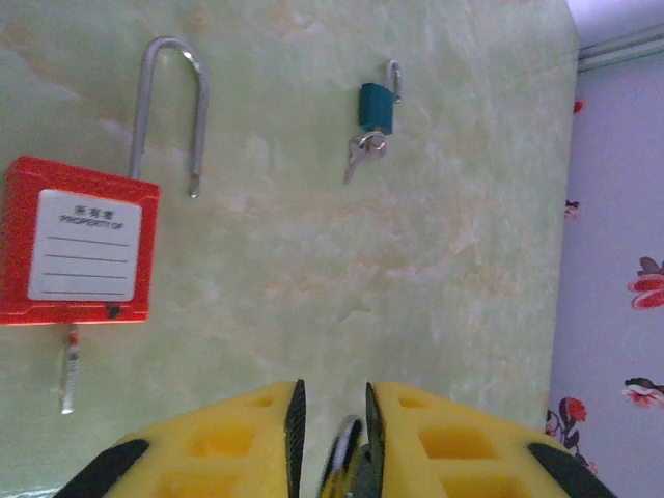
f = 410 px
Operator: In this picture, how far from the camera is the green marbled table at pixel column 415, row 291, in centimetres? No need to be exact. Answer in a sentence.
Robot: The camera is separated from the green marbled table at pixel column 415, row 291 by 29 cm.
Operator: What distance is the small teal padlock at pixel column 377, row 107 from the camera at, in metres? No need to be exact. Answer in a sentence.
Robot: Relative to the camera, the small teal padlock at pixel column 377, row 107 sits at a depth of 0.24 m.
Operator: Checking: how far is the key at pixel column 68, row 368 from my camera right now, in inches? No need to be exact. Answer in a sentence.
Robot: From where the picture was taken, the key at pixel column 68, row 368 is about 5 in away.
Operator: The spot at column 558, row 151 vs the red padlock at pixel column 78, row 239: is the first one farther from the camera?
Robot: Yes
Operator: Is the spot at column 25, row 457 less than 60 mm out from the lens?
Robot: No
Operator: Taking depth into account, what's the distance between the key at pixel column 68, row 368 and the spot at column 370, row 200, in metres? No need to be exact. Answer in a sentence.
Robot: The Euclidean distance from the key at pixel column 68, row 368 to the spot at column 370, row 200 measures 0.17 m.
